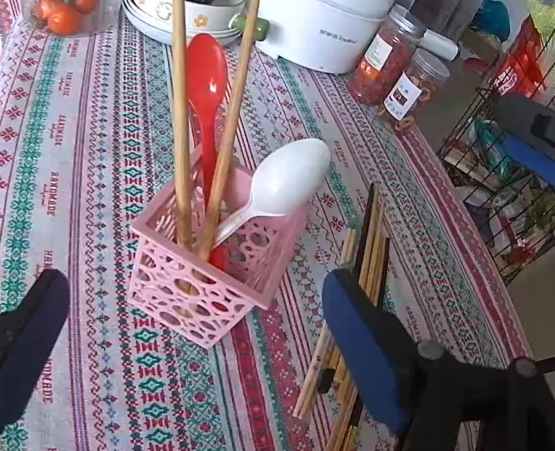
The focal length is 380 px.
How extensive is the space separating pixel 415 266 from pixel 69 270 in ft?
1.07

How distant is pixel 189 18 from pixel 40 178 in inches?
10.15

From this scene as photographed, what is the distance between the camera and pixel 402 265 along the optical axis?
378mm

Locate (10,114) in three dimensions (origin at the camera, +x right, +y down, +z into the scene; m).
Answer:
(-0.240, -0.097, 0.271)

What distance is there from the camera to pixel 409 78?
18.23 inches

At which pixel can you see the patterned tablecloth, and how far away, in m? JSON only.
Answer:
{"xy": [101, 169], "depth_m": 0.289}

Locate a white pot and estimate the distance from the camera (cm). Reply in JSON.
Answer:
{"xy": [322, 8], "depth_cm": 42.4}

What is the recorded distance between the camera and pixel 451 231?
0.45m

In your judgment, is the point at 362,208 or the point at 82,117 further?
the point at 362,208

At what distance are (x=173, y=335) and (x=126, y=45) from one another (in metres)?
0.35

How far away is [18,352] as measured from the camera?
0.219 ft

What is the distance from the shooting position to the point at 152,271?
0.20 m

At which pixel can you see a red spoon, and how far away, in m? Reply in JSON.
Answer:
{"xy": [208, 96], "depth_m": 0.203}

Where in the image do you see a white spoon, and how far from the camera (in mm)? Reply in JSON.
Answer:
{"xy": [288, 176], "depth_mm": 206}

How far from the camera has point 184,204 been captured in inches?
7.75

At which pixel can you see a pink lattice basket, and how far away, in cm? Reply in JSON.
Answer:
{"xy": [211, 274], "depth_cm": 17.3}

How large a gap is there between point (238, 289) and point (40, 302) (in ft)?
0.34

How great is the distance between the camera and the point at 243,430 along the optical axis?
22.9cm

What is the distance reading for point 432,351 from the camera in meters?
0.08

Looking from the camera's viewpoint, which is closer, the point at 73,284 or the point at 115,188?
the point at 73,284

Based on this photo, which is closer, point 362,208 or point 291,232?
point 291,232

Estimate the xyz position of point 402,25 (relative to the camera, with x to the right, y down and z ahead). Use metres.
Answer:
(0.178, -0.252, 0.433)
